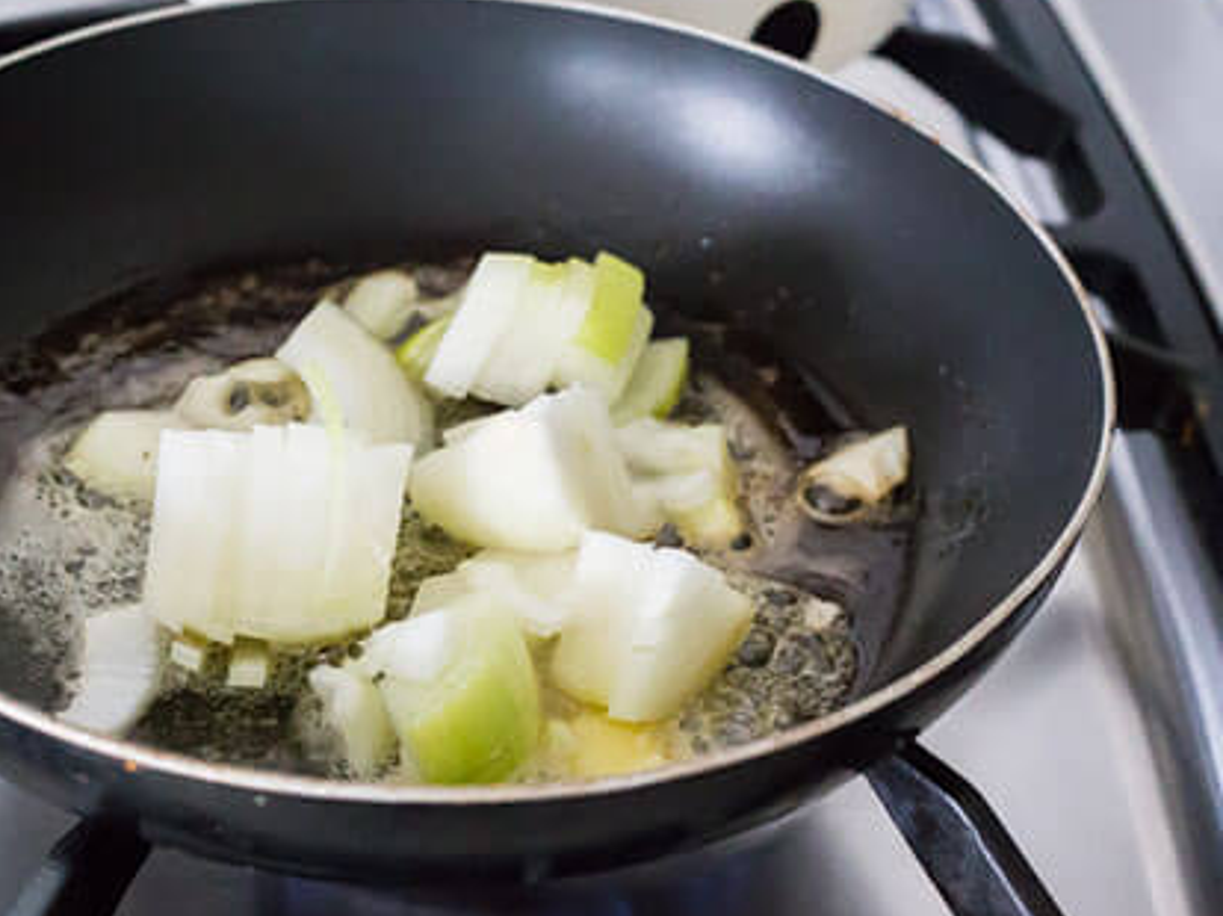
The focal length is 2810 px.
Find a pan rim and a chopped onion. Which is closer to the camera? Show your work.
Pan rim: at (418, 793), depth: about 40.9 cm
Chopped onion: at (273, 533), depth: about 49.5 cm
Compare the depths: 40.9 < 49.5
Closer: pan rim
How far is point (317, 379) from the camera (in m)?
0.551
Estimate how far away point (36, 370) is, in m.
0.579
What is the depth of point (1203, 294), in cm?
58.3
